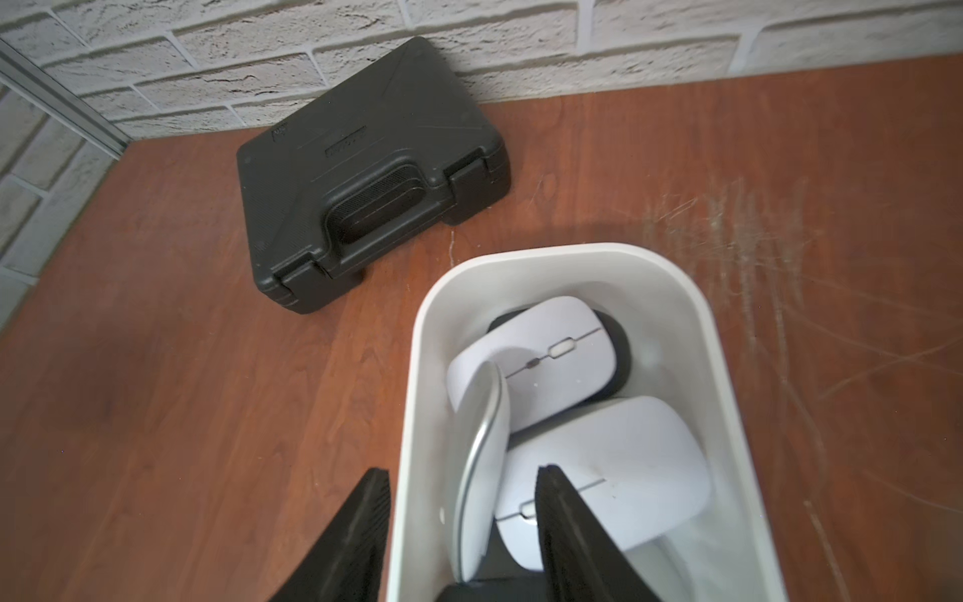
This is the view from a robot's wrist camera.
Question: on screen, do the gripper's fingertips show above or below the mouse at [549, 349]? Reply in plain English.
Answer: The gripper's fingertips appear below the mouse at [549, 349] in the photo.

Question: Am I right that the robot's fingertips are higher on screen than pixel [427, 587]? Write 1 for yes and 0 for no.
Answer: 1.

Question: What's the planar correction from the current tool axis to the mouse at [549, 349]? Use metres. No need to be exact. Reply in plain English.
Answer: To line the gripper up with the mouse at [549, 349] in its own frame, it should move 0.05 metres right and 0.03 metres down.

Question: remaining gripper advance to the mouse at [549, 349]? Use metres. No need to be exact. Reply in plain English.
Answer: Along the tool axis, the mouse at [549, 349] sits beyond the tool tip by 0.10 metres.

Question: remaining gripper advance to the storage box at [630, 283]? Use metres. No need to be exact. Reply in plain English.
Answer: Along the tool axis, the storage box at [630, 283] sits beyond the tool tip by 0.13 metres.

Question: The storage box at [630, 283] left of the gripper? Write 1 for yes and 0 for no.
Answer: 0

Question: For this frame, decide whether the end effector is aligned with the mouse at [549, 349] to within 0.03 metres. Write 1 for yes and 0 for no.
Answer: 0

